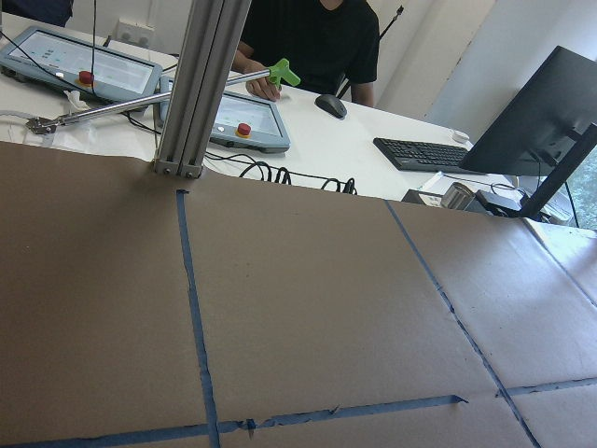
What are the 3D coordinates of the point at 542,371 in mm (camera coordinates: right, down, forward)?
(357, 213, 635)

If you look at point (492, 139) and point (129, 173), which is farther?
point (492, 139)

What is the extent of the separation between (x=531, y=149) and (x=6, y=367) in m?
1.14

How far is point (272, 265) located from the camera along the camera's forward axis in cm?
58.5

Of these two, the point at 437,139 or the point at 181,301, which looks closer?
the point at 181,301

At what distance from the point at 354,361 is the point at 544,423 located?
0.894ft

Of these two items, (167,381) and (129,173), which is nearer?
(167,381)

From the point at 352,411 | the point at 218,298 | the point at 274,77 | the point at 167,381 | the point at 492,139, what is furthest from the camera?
the point at 274,77

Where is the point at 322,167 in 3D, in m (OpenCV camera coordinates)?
(0.057, -0.145, 1.066)

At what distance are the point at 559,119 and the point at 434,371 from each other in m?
0.79

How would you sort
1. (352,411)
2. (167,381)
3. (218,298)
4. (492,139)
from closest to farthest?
(167,381), (352,411), (218,298), (492,139)

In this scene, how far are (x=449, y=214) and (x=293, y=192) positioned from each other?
36.5 cm

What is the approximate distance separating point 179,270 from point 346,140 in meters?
0.83

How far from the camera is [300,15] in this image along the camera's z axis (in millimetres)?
1380

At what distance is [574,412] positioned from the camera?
0.59 m

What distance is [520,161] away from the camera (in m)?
1.11

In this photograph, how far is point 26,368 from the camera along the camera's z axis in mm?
373

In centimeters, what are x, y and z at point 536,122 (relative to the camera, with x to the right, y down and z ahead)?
(55.0, -24.0, 100.2)

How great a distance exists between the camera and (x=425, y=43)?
7.694ft

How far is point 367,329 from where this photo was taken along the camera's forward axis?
0.56 metres

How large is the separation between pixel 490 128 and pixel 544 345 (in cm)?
49.5

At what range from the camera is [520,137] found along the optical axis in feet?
3.36

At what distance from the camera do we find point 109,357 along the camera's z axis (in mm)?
408
